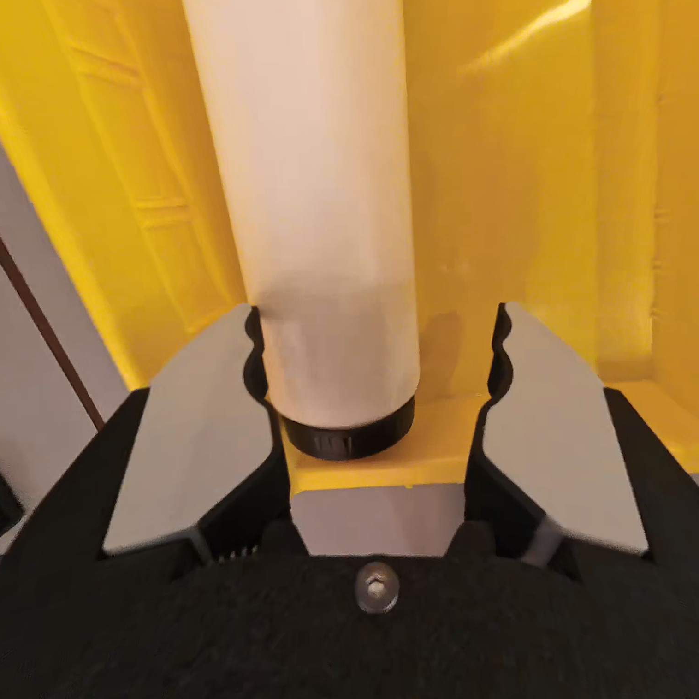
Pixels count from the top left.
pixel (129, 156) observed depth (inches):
5.1
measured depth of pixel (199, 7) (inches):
4.0
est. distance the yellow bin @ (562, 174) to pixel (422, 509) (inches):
8.7
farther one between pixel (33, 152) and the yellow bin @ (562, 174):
yellow bin @ (562, 174)
